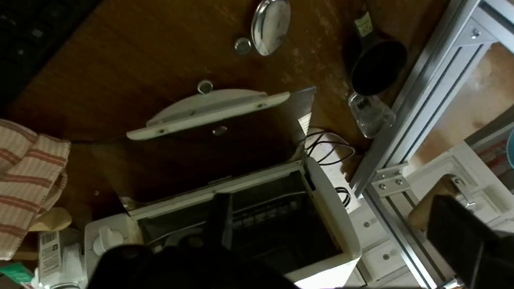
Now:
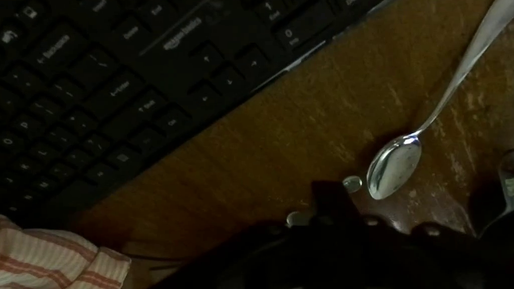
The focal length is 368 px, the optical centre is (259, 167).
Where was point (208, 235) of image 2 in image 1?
[134, 114]
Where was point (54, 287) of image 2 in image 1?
[6, 165]
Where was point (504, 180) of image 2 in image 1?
[354, 22]
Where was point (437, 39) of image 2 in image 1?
out of view
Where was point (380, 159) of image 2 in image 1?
[257, 18]
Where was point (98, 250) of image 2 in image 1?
[38, 134]
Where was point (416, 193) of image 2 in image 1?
[299, 52]
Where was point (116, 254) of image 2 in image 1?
[56, 139]
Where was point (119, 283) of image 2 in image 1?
[64, 159]
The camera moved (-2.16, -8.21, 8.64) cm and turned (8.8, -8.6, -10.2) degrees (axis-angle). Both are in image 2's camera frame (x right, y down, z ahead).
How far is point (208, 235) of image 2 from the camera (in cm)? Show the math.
Match in image 1: (134, 114)
Lens distortion: small
With the camera's turn undone = (134, 114) rotated by (-8.8, 8.6, 10.2) degrees = (200, 156)
Disparity in y = 156 - 235 = -79 px
Pixels from centre = 156 - 167 = -11 px
Depth = (focal length × move down - pixels from centre × move ahead) / disparity = (368 × (-8.21) - (-11) × 8.64) / (-79) = (-3021.28 - (-95.04)) / (-79) = -2926.24 / (-79) = 37.0 cm
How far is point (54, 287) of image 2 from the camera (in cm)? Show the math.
Match in image 1: (6, 165)
Lens distortion: small
With the camera's turn undone = (6, 165) rotated by (-8.8, 8.6, 10.2) degrees = (79, 183)
Disparity in y = 183 - 287 = -104 px
Pixels from centre = 183 - 167 = 16 px
Depth = (focal length × move down - pixels from centre × move ahead) / disparity = (368 × (-8.21) - 16 × 8.64) / (-104) = (-3021.28 - 138.24) / (-104) = -3159.52 / (-104) = 30.4 cm
